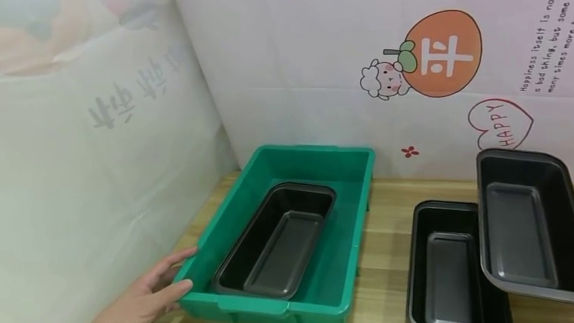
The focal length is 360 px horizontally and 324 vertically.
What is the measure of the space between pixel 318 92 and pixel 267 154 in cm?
18.2

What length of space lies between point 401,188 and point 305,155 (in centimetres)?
21.2

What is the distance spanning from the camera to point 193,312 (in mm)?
551

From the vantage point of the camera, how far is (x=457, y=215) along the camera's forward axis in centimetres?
61.7

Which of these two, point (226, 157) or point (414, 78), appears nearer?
point (414, 78)

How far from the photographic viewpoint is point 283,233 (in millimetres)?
680

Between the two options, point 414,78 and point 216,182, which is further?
point 216,182

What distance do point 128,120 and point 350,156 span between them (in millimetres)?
374

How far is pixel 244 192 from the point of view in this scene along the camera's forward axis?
0.703 meters

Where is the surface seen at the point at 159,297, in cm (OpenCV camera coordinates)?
(-15.4, 18.8, 50.0)

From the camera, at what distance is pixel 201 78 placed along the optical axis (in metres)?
0.713

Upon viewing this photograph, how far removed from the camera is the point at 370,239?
636mm

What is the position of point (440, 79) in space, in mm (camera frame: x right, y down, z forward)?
(255, -154, 569)

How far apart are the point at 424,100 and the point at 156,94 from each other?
0.437 metres

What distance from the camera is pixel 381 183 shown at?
0.766 metres

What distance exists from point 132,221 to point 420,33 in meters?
0.553

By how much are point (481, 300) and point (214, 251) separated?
0.419 meters

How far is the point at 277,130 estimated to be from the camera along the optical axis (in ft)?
2.470

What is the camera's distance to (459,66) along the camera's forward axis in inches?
21.45

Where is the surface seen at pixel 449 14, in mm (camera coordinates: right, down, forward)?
(237, -241, 492)
